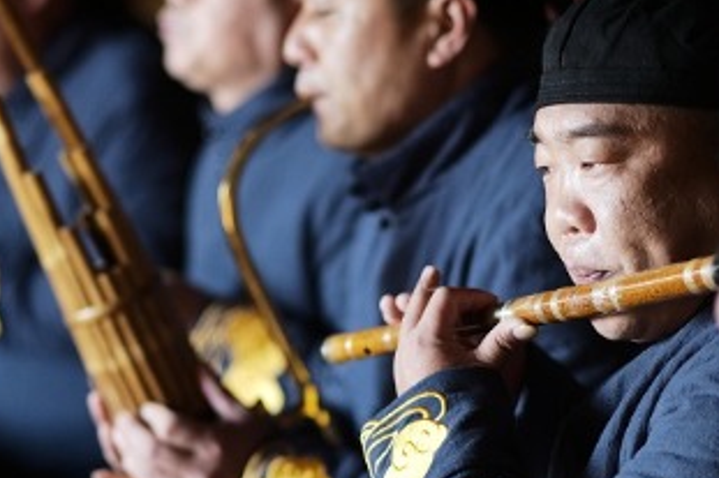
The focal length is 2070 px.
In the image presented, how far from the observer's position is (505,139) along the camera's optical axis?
2.24 m

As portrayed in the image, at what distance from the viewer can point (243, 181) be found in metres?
2.93

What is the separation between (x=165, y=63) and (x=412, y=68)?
1048 mm

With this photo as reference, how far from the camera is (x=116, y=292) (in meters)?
2.27

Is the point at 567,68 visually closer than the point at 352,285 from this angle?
Yes

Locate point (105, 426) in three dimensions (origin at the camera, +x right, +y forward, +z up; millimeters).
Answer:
(-290, 2356, -214)

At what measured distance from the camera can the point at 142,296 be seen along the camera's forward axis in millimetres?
2302

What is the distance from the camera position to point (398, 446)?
171 centimetres

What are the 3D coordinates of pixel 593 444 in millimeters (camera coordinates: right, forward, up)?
(199, 1767, -176)

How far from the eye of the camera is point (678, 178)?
1676 mm

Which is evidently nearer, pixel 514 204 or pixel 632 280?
pixel 632 280

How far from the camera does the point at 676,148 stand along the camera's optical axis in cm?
167

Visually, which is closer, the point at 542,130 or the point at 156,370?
the point at 542,130

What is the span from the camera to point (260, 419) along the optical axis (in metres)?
2.31

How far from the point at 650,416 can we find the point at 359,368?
75cm

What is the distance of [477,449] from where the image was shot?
5.40 ft

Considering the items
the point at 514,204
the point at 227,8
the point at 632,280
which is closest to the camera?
the point at 632,280

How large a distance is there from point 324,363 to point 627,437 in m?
0.87

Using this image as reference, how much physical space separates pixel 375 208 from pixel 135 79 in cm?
98

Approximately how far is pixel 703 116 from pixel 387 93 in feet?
2.17

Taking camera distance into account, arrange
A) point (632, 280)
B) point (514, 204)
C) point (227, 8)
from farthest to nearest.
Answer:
1. point (227, 8)
2. point (514, 204)
3. point (632, 280)

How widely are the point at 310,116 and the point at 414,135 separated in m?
0.61

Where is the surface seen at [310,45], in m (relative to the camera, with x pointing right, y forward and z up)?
(-0.05, 2.33, 0.22)
